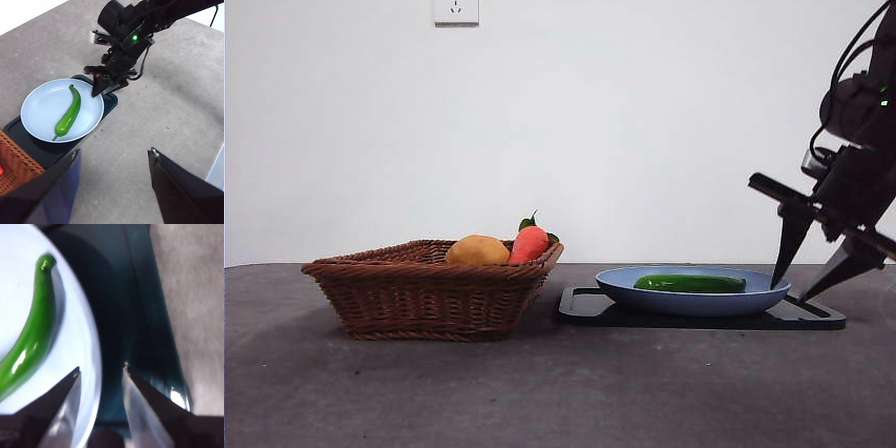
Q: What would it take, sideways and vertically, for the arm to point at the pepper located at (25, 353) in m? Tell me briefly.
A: Just 0.053 m left and 0.004 m up.
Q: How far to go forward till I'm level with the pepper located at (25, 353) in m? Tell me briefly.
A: I'd say 0.029 m.
